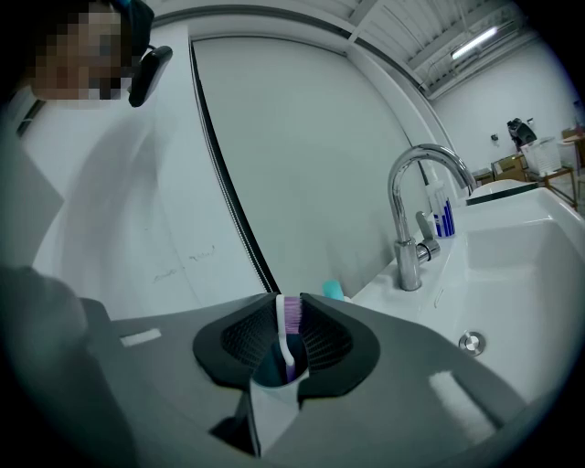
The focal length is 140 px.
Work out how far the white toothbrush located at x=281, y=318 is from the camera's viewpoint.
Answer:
3.8 inches from the camera.
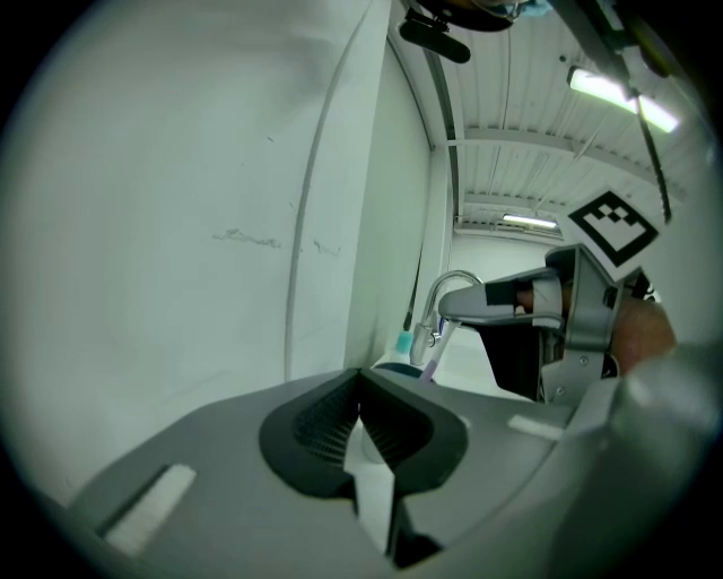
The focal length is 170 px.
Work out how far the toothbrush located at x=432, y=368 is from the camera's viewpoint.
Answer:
6.0 inches from the camera.
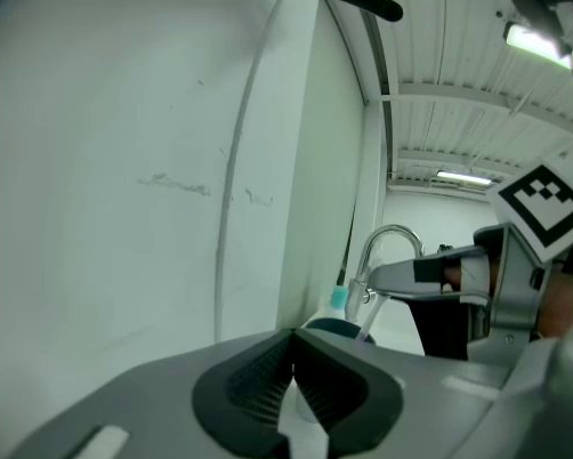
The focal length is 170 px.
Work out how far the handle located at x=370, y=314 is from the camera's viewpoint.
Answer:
5.8 inches from the camera.
